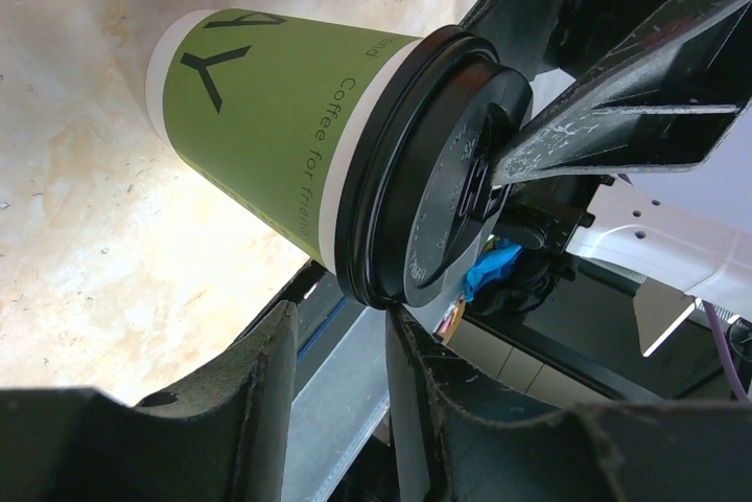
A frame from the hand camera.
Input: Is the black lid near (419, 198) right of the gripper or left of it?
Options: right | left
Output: right
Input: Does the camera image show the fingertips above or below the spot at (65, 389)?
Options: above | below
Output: above
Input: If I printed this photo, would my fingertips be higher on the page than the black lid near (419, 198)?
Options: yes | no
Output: no
